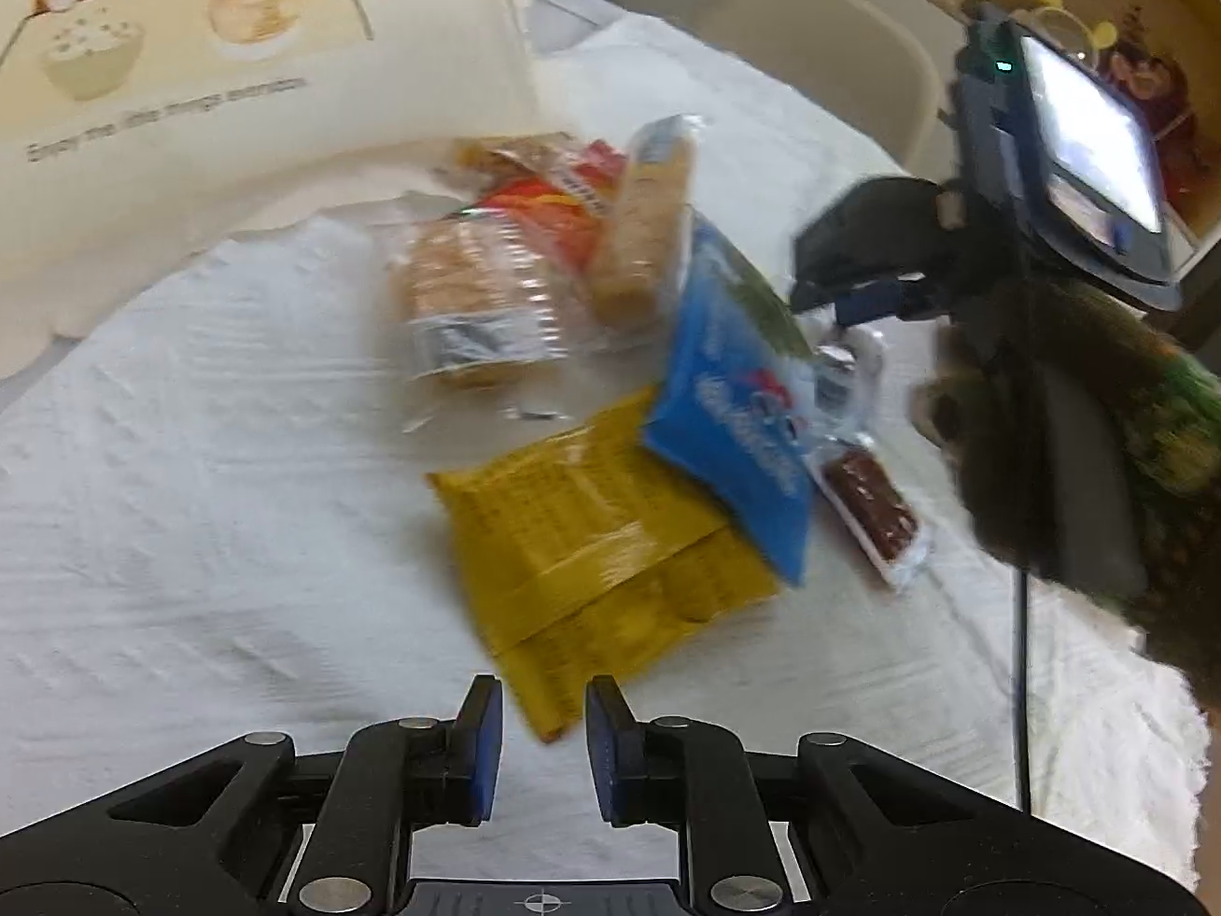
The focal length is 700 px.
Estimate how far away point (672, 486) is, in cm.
21.4
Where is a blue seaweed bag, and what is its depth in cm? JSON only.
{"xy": [732, 418], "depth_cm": 22.6}
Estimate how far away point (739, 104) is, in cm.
48.8
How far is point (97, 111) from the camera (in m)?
0.187
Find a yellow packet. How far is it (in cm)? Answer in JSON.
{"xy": [592, 553], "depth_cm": 19.7}
